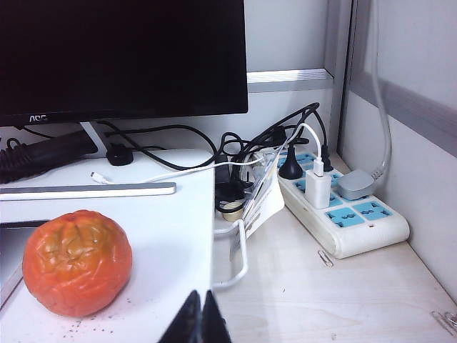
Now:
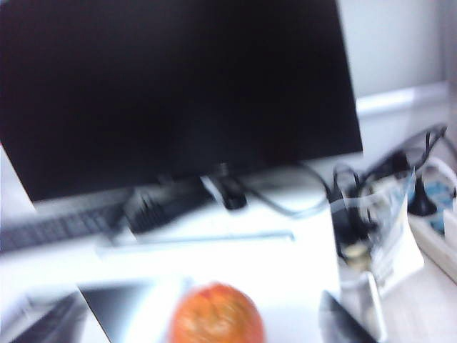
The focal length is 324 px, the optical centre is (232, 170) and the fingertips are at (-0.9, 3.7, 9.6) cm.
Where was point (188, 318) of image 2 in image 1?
[47, 239]
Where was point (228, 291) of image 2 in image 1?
[96, 215]
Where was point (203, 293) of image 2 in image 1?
[67, 216]
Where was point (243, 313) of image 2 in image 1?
[110, 235]
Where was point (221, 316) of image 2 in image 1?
[84, 237]
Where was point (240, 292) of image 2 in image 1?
[110, 219]
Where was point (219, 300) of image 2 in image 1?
[84, 223]
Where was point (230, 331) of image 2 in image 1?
[94, 251]
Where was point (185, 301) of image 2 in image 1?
[45, 225]
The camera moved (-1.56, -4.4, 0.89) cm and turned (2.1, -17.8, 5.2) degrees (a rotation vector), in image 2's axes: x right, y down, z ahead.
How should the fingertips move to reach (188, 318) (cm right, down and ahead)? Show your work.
Same point in image 1: (47, 239)
Lens distortion: small
Without the rotation = (47, 239) rotated by (-2.1, 17.8, -5.2) degrees = (169, 254)
Shift in y = 254 - 318 = -64 px
Pixels from centre = 254 - 170 = 84 px
Depth = (focal length * move down - pixels from centre * move ahead) / shift = (324 * (-4.4) - 84 * 0.89) / (-64) = (-1425.6 - 74.76) / (-64) = -1500.36 / (-64) = 23.4 cm
Right of the camera = (x - centre x) * depth / focal length = (188 - 232) * 23.4 / 324 = -3.2 cm
Down from the camera = (y - centre y) * depth / focal length = (318 - 170) * 23.4 / 324 = 10.7 cm
From the fingertips = (right, down, depth) - fingertips = (-3.2, 10.7, 23.4) - (-0.9, 3.7, 9.6) = (-2.3, 7.0, 13.8) cm
Between the fingers? no
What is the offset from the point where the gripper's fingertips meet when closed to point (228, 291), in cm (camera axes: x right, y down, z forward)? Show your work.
Same point in image 1: (96, 215)
Lens distortion: small
Without the rotation = (96, 215) rotated by (-2.1, 17.8, -5.2) degrees = (208, 230)
Shift in y = 230 - 291 = -61 px
Pixels from centre = 230 - 170 = 60 px
Depth = (focal length * move down - pixels from centre * move ahead) / shift = (324 * (-4.4) - 60 * 0.89) / (-61) = (-1425.6 - 53.4) / (-61) = -1479 / (-61) = 24.2 cm
Right of the camera = (x - centre x) * depth / focal length = (228 - 232) * 24.2 / 324 = -0.3 cm
Down from the camera = (y - centre y) * depth / focal length = (291 - 170) * 24.2 / 324 = 9.0 cm
From the fingertips = (right, down, depth) - fingertips = (-0.3, 9.0, 24.2) - (-0.9, 3.7, 9.6) = (0.6, 5.3, 14.6) cm
Between the fingers? no
